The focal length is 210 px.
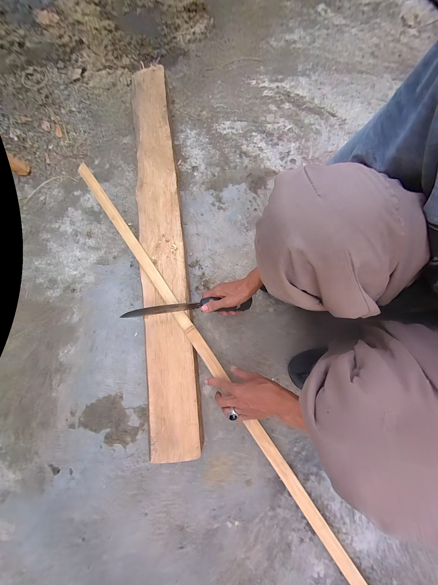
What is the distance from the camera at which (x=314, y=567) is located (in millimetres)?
455

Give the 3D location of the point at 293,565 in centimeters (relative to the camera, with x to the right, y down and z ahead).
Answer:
(16.5, 60.2, 45.5)

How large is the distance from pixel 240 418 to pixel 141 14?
137.5 cm

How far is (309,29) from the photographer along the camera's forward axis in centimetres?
76.1

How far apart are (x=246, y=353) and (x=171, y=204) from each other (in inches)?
18.15

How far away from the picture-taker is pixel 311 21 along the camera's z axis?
0.767m

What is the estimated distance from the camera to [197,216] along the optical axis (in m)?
0.623

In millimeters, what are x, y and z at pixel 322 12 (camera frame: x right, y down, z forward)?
(390, -1052, 774)

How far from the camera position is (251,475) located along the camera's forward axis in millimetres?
494

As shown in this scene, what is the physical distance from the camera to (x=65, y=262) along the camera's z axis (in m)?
0.602

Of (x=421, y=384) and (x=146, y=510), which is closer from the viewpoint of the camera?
(x=421, y=384)

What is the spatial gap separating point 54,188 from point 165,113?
0.417 metres

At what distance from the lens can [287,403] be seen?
0.368 metres

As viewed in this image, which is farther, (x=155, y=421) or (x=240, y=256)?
(x=240, y=256)

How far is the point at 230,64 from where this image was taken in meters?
0.737

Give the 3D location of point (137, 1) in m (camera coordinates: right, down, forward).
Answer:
(-0.307, -1.093, 0.774)

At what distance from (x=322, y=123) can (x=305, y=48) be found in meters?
0.324

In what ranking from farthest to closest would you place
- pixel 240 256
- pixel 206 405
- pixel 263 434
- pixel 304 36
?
1. pixel 304 36
2. pixel 240 256
3. pixel 206 405
4. pixel 263 434

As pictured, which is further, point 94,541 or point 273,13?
point 273,13

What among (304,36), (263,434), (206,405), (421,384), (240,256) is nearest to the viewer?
(421,384)

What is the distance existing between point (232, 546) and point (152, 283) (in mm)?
633

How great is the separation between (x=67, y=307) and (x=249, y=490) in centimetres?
66.1

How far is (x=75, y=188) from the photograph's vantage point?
645 mm
